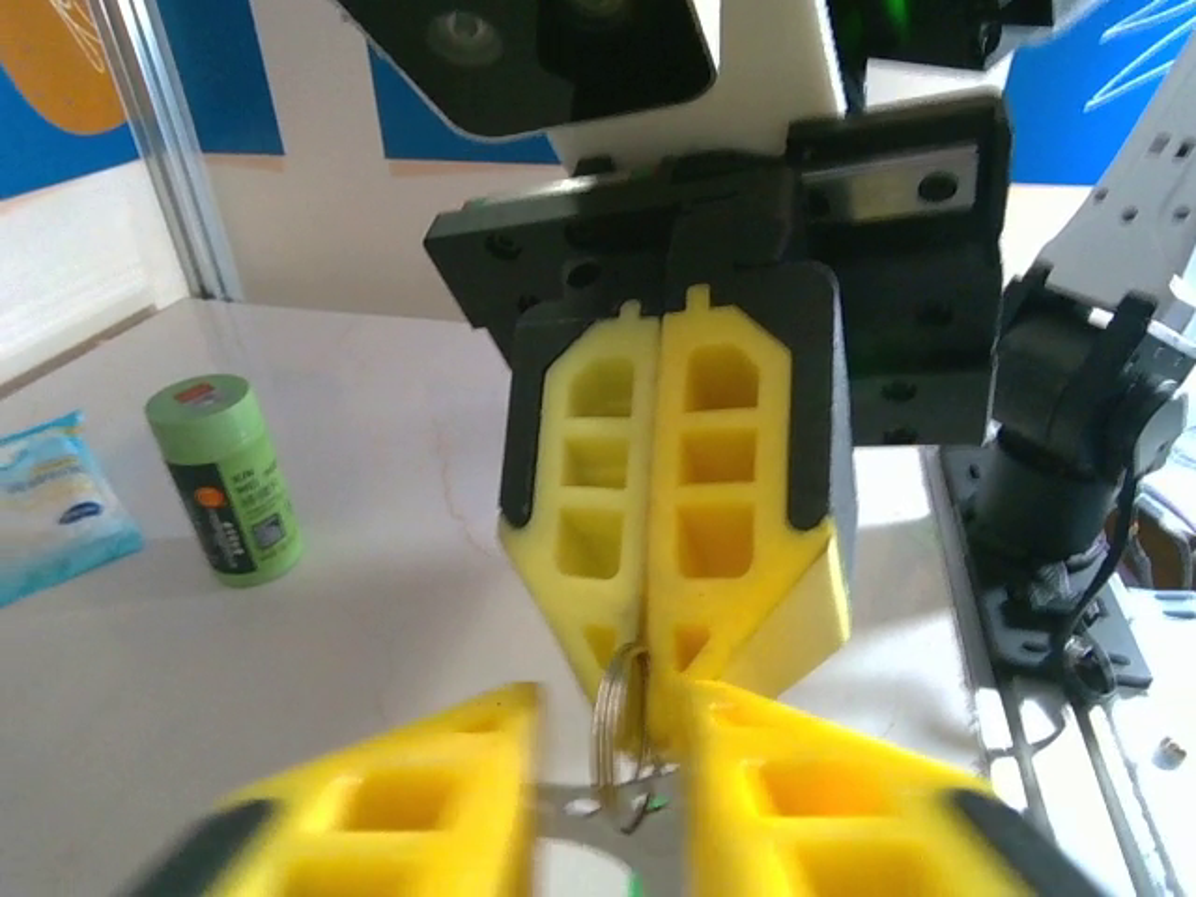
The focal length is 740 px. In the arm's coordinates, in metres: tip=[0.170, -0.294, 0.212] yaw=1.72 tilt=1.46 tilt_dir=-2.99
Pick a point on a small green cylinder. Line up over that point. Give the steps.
Small green cylinder: pixel (225, 477)
Spot straight below the gripper: (612, 736)
Offset right in the picture ≈ -0.192 m
Offset up in the picture ≈ 0.237 m
Picture right, in the arm's axes = (cos(yaw), sin(yaw)) = (cos(1.72), sin(1.72)) = (-0.149, 0.989)
Picture up, in the arm's axes = (-sin(yaw), cos(yaw)) = (-0.989, -0.149)
Move = offset right × picture right + offset up × picture up = -0.192 × (-0.149, 0.989) + 0.237 × (-0.989, -0.149) = (-0.206, -0.225) m
Goal = tip + move = (0.170, -0.294) + (-0.206, -0.225) = (-0.036, -0.519) m
Length of the move = √((-0.206)² + (-0.225)²) = 0.305 m
Already lined up (within 0.02 m)? 0.305 ≥ 0.02, so no
